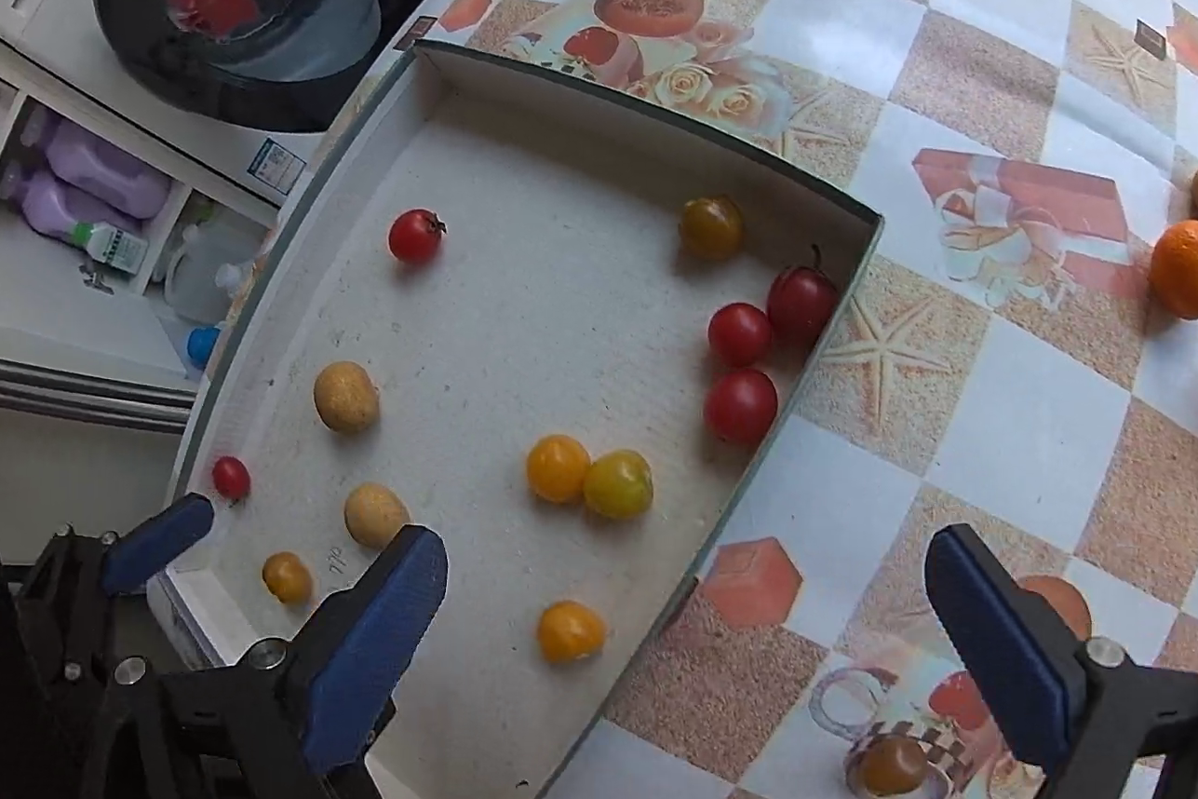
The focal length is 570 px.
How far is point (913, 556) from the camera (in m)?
0.171
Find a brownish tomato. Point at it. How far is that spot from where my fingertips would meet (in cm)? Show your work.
Where the fingertips would meet: pixel (688, 525), depth ≈ 12.9 cm
Brownish tomato: pixel (711, 225), depth ≈ 18.1 cm
Ahead = object depth - fingertip depth = 18.1 - 12.9 = 5.2 cm
Right of the fingertips ≈ 0.8 cm
Down from the fingertips ≈ -8.2 cm
Total distance = √(ahead² + right² + down²) = √(5.2² + 0.8² + (-8.2)²) = 9.7 cm
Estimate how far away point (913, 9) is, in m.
0.205
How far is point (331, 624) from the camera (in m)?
0.070
